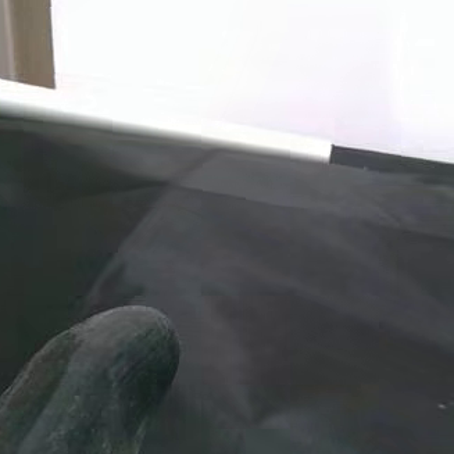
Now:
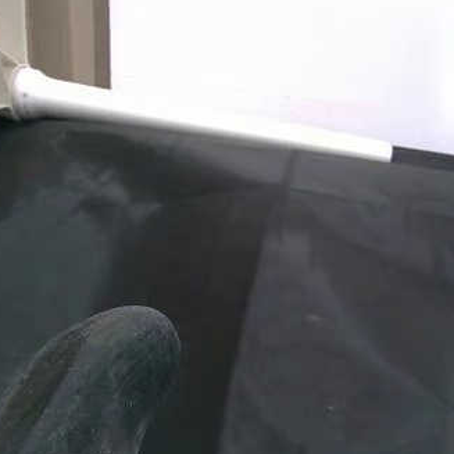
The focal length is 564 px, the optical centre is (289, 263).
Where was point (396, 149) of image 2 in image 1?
[335, 148]
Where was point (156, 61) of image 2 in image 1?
[104, 60]
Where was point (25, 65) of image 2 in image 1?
out of view
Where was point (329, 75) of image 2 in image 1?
[278, 74]
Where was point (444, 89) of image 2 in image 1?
[395, 89]
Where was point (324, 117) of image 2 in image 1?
[273, 116]
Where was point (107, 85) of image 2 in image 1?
[51, 84]
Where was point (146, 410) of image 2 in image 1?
on the gripper
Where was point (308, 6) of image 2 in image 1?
[255, 4]
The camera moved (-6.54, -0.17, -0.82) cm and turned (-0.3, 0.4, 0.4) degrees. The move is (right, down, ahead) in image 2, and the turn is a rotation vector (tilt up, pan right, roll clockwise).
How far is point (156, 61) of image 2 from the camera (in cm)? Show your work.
Same point in image 1: (104, 60)
Lens distortion: small
Corrected for the turn = (104, 60) rotated by (0.3, -0.4, -0.4) degrees = (98, 57)
Parallax in x = 98 − 156 = -58 px
Pixels from centre = 98 − 289 = -191 px
Depth = (focal length × move right − pixels from centre × move ahead) ÷ parallax = (564 × (-6.54) − (-191) × (-0.82)) ÷ (-58) = (-3688.56 − 156.62) ÷ (-58) = -3845.18 ÷ (-58) = 66.3 cm
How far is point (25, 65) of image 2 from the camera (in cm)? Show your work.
Same point in image 1: out of view, so can't triangulate
Depth ≈ 51.2 cm
